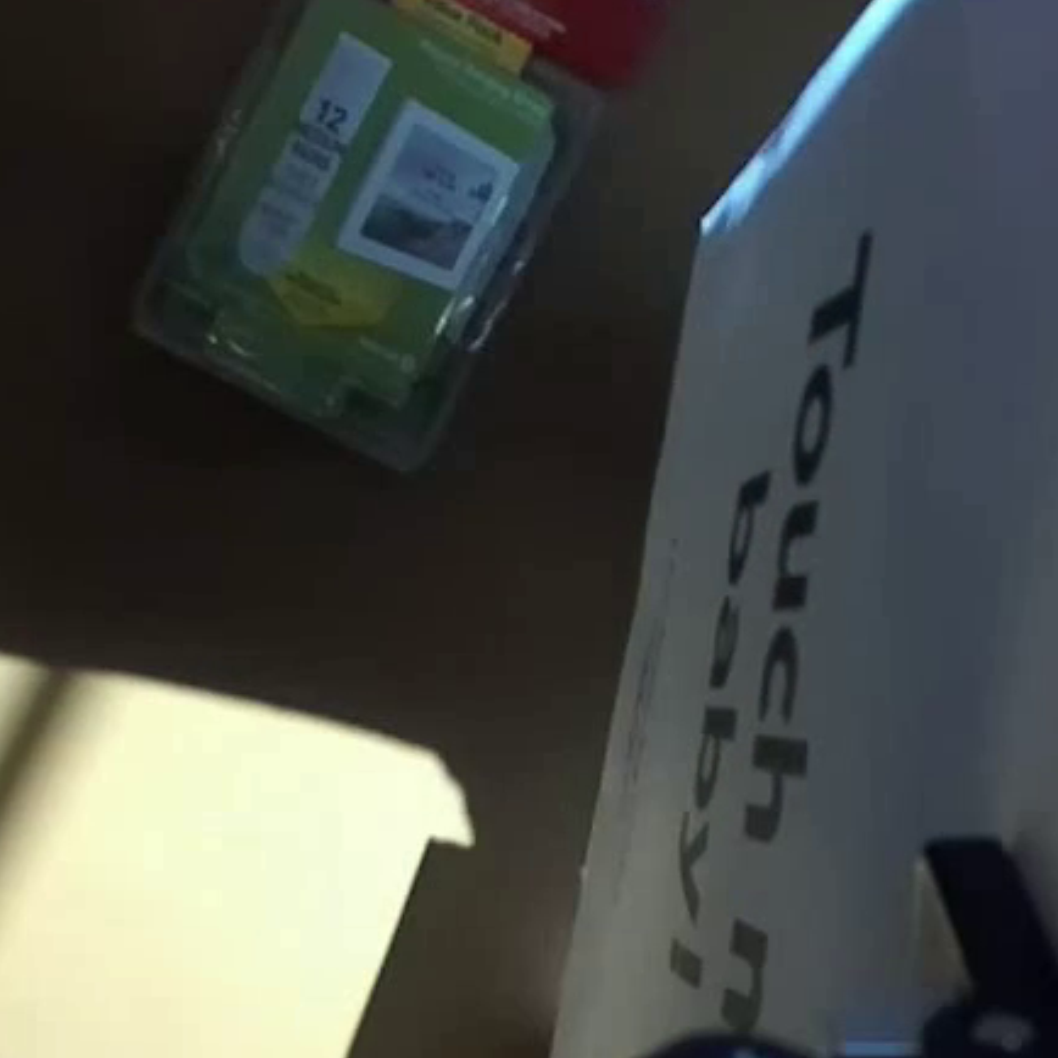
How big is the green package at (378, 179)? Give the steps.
True span ≈ 11.8 cm
Opposite edges: (270, 397), (449, 37)
Apparent span = √((449 - 270)² + (397 - 37)²) = 402 px
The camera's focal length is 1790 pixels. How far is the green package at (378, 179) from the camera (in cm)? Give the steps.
Distance from the camera = focal length · true span / apparent span = 1790 · 11.8 / 402 = 52.5 cm
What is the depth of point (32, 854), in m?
0.588
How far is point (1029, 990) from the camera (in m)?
0.138
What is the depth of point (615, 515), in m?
0.552
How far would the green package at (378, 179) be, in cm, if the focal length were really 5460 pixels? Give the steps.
Distance from the camera = focal length · true span / apparent span = 5460 · 11.8 / 402 = 160.3 cm
